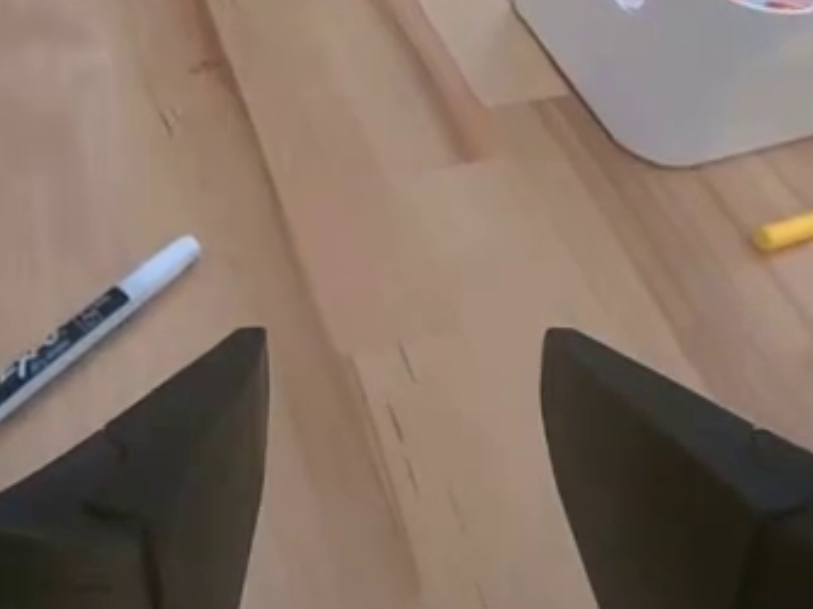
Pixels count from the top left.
> how far left-right is the white-barrelled black-capped marker at (42, 377) relative to the hand
Roughly is fine. Don't use digits.
Left by ninety-five millimetres.
> How far should the fingers shift up or down, in the wrist frame, to be in line with the white-barrelled black-capped marker at (42, 377)? Roughly is fine. Don't use digits.
Down by sixty-four millimetres.
> Along the approach direction, how far must the gripper still advance to reach the white-barrelled black-capped marker at (42, 377)? Roughly is fine. Don't use digits.
One hundred millimetres.
